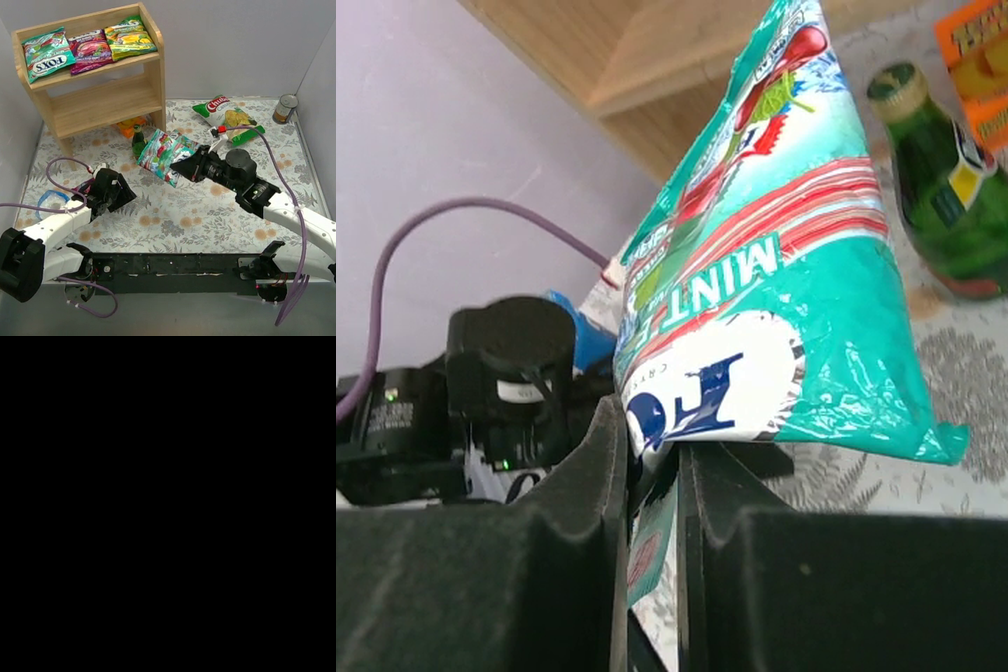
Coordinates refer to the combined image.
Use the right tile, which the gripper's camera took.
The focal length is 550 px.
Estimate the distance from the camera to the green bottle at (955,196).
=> The depth of the green bottle at (955,196) is 31.6 cm.
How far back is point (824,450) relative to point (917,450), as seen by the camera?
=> How much farther point (824,450) is than point (917,450) from the camera: 33.3 cm.
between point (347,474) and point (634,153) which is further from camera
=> As for point (347,474) and point (634,153), the farther away is point (634,153).
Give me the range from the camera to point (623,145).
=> The estimated depth of point (623,145) from the camera is 49.8 cm.
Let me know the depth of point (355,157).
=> Point (355,157) sits 57.9 cm from the camera.
